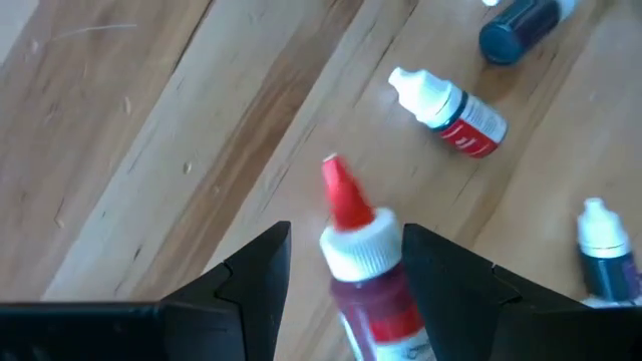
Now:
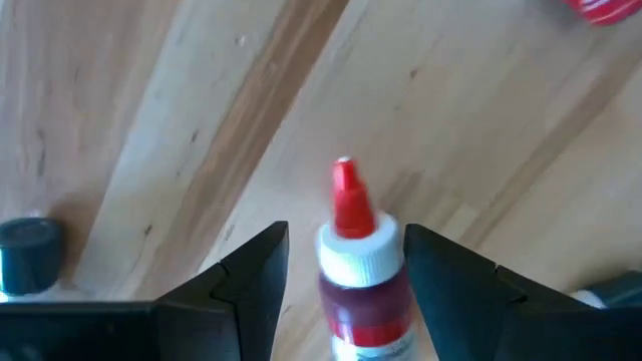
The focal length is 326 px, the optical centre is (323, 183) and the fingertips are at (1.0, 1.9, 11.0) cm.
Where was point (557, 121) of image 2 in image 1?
[469, 213]
